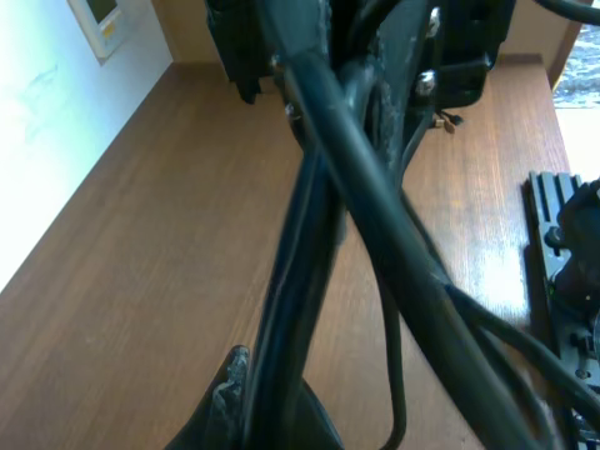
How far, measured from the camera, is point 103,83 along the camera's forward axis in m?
0.767

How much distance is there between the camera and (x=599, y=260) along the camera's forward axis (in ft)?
1.217

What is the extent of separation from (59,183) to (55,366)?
1.102ft

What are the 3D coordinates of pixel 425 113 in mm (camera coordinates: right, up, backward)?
(43, 38, -143)

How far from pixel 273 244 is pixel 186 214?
0.163 meters

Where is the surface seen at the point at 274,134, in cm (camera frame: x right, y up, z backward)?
(-5.0, 16.9, -75.8)

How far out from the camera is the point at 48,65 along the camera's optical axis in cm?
63.8

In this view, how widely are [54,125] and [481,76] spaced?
71.8 centimetres

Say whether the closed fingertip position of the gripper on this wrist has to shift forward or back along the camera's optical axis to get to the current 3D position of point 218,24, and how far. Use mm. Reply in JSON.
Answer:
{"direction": "forward", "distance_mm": 36}

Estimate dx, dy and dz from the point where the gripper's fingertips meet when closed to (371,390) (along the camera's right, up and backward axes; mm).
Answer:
(86, -147, -353)

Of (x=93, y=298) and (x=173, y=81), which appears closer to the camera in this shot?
(x=93, y=298)

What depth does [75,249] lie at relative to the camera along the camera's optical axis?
0.629m

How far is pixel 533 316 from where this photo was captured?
48.4 centimetres

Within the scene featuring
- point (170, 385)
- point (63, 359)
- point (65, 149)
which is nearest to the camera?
point (170, 385)

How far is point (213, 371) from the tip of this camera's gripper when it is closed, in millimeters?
419

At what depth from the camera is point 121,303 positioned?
1.818ft

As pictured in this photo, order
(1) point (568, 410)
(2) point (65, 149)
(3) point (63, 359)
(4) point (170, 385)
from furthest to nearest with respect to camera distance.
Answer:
(2) point (65, 149), (3) point (63, 359), (4) point (170, 385), (1) point (568, 410)

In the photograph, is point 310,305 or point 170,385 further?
point 170,385

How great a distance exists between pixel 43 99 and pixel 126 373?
0.470 metres

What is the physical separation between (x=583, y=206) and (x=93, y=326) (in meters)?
0.579

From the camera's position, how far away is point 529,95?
0.739m

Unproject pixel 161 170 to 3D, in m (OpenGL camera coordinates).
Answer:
(-0.256, 0.100, -0.731)

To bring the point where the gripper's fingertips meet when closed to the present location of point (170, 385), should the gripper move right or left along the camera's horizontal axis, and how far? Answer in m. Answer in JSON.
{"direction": "left", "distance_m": 0.146}

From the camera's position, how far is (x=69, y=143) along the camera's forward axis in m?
0.698

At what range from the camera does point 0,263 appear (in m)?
0.587

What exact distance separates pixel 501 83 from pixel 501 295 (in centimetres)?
45.5
